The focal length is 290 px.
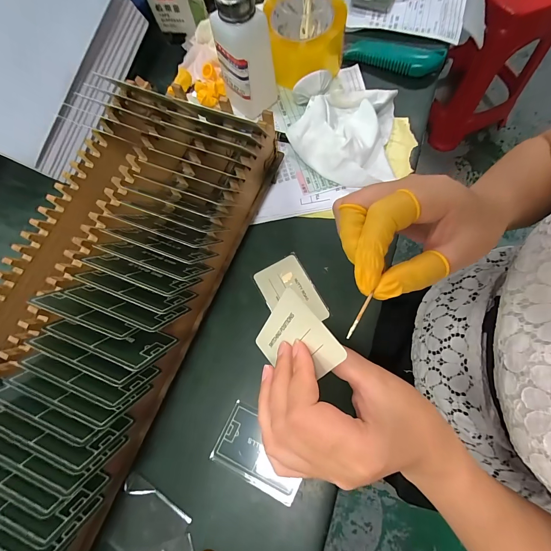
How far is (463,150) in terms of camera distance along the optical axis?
1161mm

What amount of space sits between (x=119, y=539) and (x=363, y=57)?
62.7cm

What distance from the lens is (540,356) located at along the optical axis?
20.6 cm

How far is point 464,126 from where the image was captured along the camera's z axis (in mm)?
1109

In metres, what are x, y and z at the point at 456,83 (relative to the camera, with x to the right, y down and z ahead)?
(0.724, -0.761, 1.146)

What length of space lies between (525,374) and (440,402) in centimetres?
15.6

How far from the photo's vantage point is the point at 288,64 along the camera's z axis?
0.38 metres

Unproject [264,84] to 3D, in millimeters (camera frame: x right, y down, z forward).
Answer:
(-12, -245, 385)

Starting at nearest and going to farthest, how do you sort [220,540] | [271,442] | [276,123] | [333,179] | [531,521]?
[271,442]
[531,521]
[220,540]
[333,179]
[276,123]

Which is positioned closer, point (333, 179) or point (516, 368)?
point (516, 368)

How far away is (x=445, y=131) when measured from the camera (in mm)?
1110

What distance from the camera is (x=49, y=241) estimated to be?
0.986 ft

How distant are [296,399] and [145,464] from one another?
0.716 feet

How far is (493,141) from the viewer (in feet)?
3.85

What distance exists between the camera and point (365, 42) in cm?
41.1

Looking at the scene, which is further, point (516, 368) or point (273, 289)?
point (273, 289)

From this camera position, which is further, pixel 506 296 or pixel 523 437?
pixel 506 296

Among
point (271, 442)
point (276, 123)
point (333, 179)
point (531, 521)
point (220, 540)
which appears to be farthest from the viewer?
point (276, 123)

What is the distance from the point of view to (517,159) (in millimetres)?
289

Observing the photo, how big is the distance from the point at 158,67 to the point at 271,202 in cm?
29.2

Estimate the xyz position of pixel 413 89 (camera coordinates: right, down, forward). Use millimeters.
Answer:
(189, -251, 393)

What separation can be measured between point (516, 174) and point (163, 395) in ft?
1.33

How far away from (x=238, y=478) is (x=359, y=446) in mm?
183
